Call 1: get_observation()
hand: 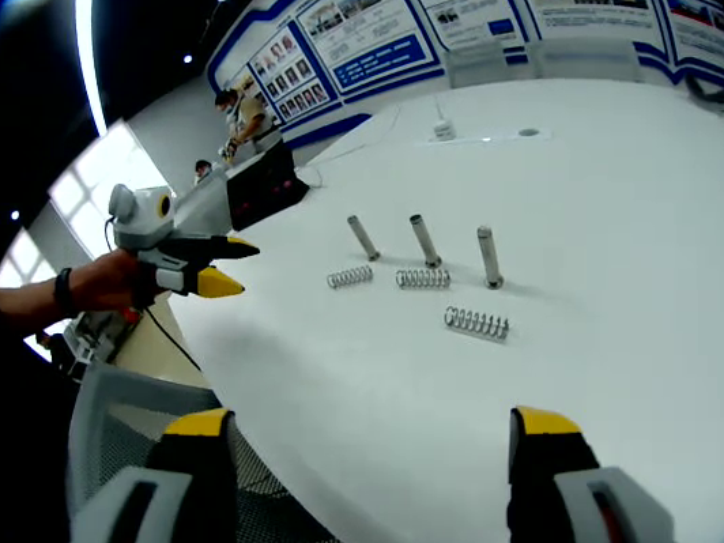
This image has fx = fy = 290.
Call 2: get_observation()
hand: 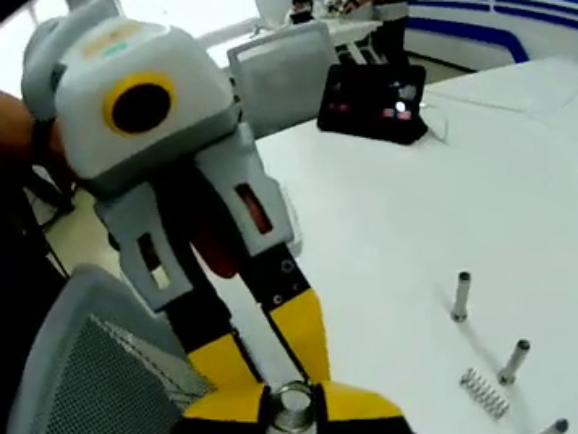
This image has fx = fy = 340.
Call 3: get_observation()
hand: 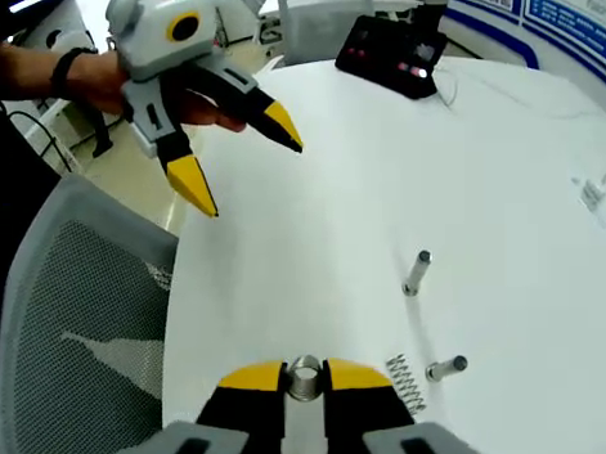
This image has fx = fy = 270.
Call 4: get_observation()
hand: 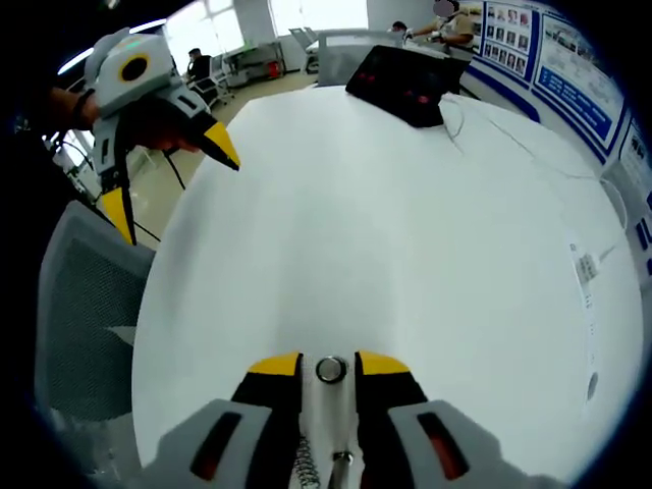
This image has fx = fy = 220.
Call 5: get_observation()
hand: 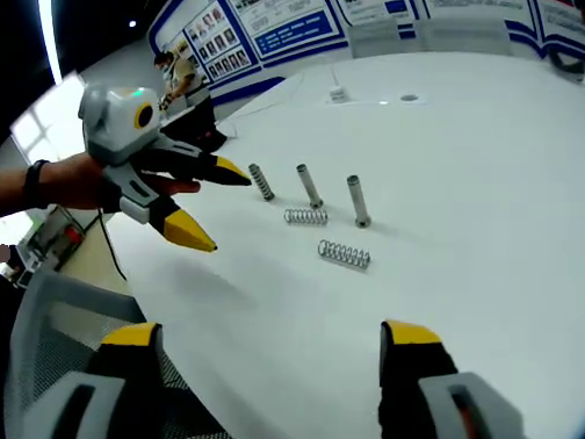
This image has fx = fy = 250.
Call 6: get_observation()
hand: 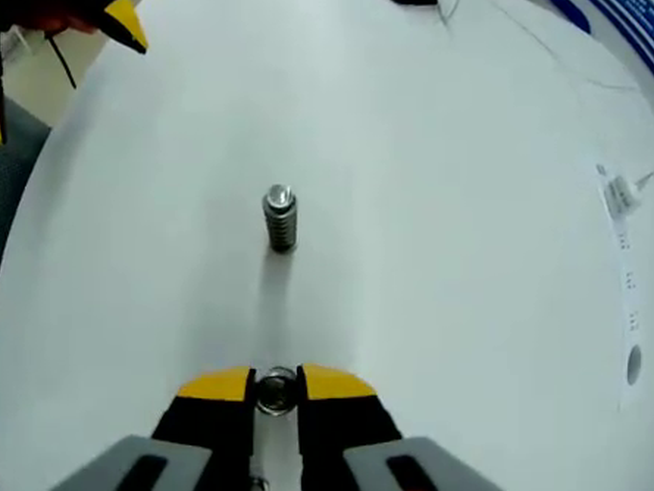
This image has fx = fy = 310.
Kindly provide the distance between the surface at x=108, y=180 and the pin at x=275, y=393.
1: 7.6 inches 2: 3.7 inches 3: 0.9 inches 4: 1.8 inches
1
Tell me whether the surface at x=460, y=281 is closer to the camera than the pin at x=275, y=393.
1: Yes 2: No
2
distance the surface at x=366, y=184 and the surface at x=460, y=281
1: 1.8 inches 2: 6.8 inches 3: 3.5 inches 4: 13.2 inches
3
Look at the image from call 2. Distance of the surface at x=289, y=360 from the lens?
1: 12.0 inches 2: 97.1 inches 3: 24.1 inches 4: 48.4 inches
1
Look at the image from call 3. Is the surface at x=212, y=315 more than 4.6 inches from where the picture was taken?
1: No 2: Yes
2
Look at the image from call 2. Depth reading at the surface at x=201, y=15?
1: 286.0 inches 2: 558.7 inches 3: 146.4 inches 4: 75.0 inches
3
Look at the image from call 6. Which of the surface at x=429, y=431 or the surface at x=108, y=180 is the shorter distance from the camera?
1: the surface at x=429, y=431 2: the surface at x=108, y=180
1
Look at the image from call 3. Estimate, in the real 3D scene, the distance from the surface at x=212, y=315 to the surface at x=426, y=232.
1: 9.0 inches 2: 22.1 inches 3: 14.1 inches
1
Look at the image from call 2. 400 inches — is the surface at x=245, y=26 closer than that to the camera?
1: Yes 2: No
1
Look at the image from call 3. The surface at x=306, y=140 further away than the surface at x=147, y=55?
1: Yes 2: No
1
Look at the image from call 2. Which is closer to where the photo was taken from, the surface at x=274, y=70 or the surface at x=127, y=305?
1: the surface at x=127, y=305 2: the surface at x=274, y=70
1
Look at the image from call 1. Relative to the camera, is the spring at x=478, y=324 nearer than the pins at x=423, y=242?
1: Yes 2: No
1
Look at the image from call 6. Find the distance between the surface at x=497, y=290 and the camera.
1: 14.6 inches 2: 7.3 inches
2
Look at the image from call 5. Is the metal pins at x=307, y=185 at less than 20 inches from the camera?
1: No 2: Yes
2
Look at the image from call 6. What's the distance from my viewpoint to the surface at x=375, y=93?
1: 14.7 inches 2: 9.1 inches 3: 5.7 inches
2
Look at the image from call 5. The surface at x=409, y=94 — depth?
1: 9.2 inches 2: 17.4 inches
2
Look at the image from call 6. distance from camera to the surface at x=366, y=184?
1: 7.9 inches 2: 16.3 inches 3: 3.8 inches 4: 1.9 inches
1
